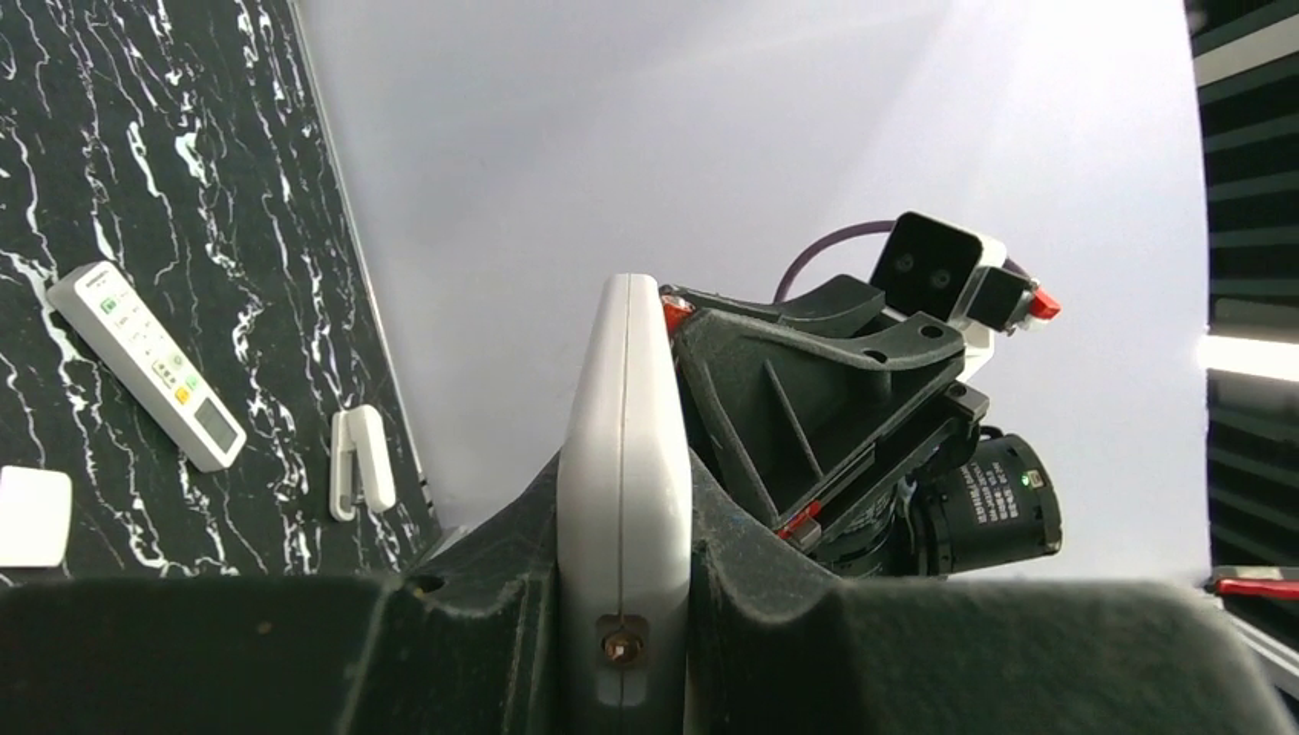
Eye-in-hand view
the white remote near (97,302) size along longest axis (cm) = 15.0
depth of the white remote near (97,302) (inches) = 14.9
